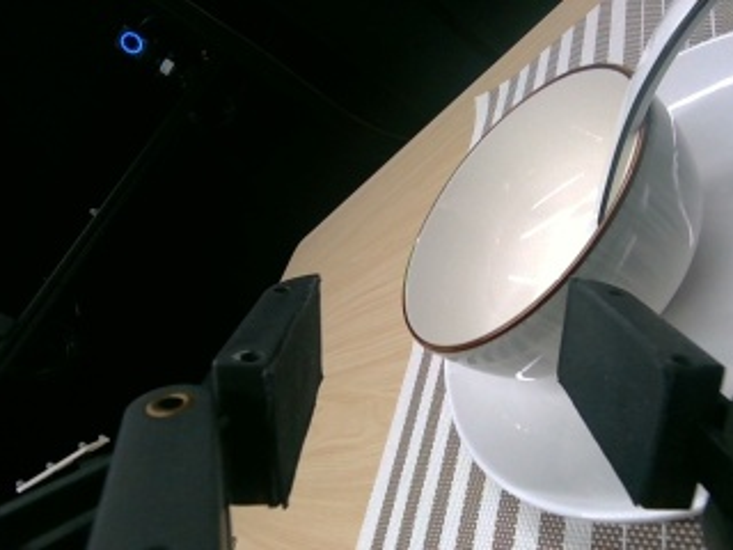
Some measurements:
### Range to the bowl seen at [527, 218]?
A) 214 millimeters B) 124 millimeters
A)

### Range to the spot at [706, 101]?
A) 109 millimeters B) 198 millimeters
B)

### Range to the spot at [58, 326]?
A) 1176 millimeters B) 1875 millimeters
A)

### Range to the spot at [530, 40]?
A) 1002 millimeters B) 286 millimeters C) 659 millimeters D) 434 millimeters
D)

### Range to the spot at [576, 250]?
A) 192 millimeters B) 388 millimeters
A)

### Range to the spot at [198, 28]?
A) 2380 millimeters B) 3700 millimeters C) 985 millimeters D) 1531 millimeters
D)

